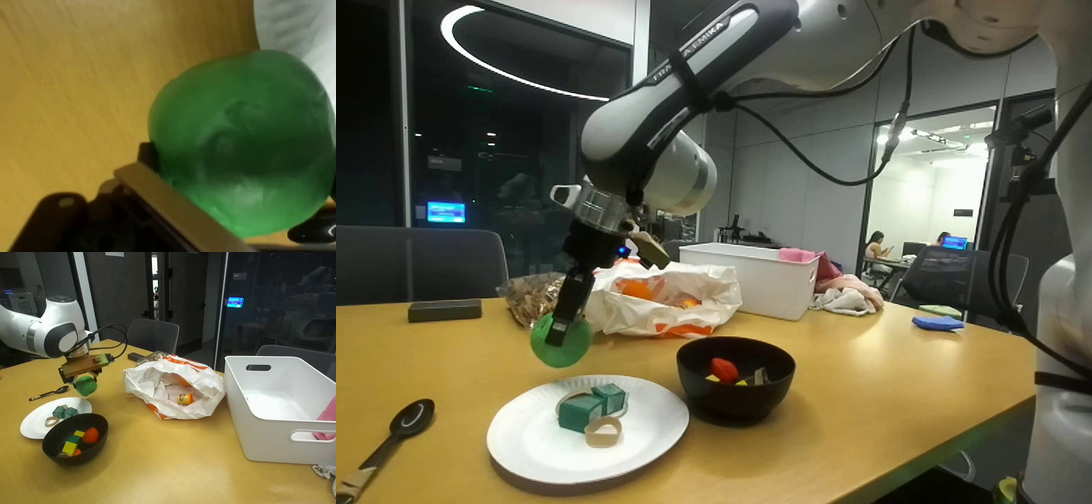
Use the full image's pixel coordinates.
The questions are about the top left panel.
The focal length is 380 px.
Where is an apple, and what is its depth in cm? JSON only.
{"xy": [244, 142], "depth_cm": 13.2}
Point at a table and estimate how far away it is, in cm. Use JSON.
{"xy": [73, 127], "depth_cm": 26.5}
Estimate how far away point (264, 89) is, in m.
0.136
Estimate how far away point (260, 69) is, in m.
0.142
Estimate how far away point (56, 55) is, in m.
0.232
